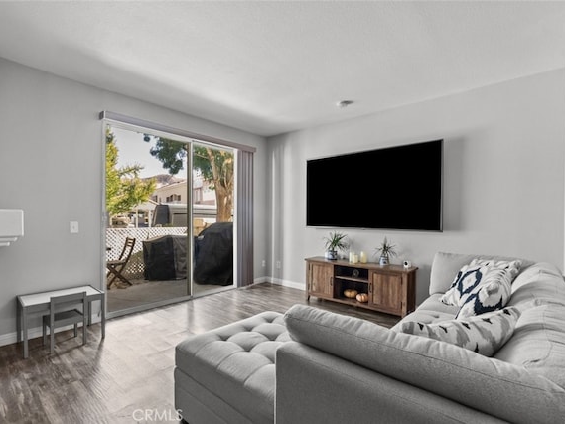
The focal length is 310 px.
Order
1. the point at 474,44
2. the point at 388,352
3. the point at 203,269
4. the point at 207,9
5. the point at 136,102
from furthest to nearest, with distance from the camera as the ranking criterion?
the point at 203,269 → the point at 136,102 → the point at 474,44 → the point at 207,9 → the point at 388,352

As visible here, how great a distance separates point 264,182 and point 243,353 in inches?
153

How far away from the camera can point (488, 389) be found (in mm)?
812

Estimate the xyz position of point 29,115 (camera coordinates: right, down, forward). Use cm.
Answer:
(-237, -90, 275)

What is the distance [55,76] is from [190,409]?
10.6 feet

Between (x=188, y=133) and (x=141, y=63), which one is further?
(x=188, y=133)

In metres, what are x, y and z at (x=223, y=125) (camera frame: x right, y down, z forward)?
(-0.89, -1.31, 4.60)

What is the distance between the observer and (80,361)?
2316mm

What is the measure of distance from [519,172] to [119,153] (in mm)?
4282

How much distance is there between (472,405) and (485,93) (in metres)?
3.50

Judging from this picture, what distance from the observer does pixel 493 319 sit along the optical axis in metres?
1.17

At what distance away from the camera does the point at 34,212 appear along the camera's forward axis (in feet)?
9.10

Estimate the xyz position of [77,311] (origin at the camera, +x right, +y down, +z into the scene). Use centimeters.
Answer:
(-189, 92, 273)

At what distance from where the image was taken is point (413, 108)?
3.83m

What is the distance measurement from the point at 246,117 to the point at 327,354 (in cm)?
368

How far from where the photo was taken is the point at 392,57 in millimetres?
2678

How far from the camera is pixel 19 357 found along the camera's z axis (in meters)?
2.36

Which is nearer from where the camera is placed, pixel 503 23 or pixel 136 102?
pixel 503 23

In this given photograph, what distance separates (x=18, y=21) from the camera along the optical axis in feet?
6.91

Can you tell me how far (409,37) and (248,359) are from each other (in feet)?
8.26

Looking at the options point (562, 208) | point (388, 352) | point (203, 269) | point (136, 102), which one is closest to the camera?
point (388, 352)

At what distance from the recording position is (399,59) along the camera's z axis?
8.91 ft

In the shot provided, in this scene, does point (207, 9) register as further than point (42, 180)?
No
